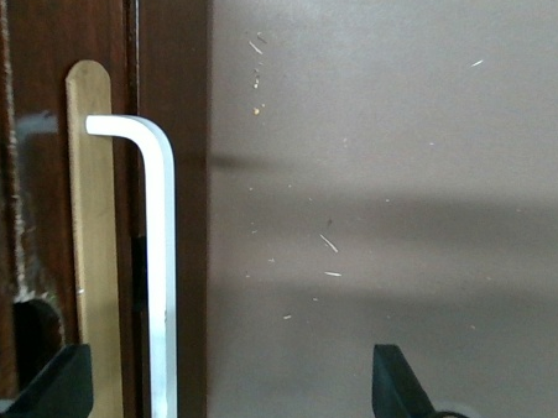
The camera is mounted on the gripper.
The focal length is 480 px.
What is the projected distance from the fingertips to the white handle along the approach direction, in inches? ~0.9 inches
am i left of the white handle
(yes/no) no
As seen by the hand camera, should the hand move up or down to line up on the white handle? up
